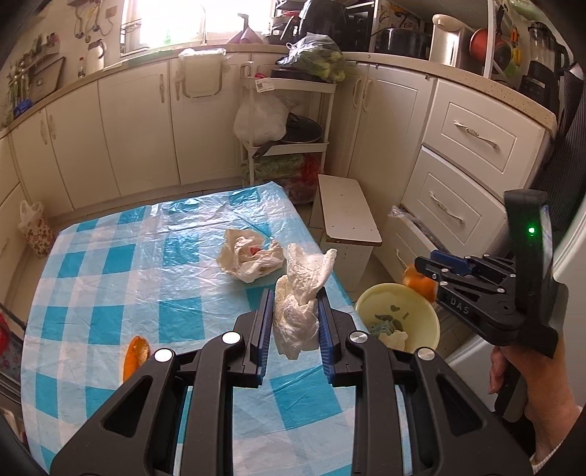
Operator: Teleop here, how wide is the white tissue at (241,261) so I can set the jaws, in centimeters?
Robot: 7.3
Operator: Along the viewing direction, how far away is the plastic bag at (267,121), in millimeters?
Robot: 761
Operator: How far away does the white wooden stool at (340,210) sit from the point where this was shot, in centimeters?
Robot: 70.3
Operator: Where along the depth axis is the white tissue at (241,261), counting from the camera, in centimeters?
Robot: 25.6
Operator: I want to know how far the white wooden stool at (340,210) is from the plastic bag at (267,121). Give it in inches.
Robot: 16.9
